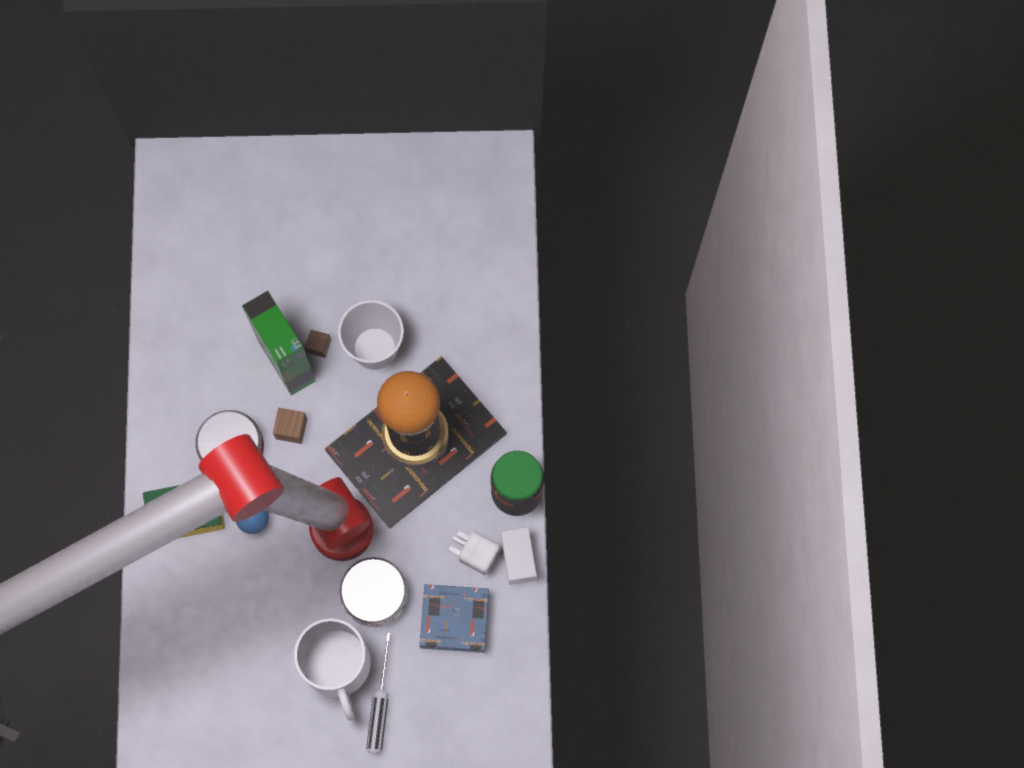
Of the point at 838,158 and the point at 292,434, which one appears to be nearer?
the point at 292,434

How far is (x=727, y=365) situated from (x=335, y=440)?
0.660m

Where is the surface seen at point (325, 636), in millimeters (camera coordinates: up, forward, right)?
(-319, 2322, -235)

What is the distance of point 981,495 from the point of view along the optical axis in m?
3.201

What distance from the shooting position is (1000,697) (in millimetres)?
3110

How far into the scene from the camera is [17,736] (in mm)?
2059

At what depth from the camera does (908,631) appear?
313.9 centimetres

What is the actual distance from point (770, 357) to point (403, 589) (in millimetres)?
545

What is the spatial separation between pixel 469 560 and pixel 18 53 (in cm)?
162.7

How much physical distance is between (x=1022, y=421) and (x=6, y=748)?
183.5cm

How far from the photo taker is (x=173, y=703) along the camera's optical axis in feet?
7.556

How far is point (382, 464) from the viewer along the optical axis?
7.777ft

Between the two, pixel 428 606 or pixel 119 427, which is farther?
pixel 119 427

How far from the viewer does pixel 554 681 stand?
10.216ft

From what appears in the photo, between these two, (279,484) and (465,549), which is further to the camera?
(465,549)

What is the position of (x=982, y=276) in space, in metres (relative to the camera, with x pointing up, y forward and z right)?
(0.193, 3.306, 0.846)

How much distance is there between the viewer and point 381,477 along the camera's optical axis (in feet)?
7.762
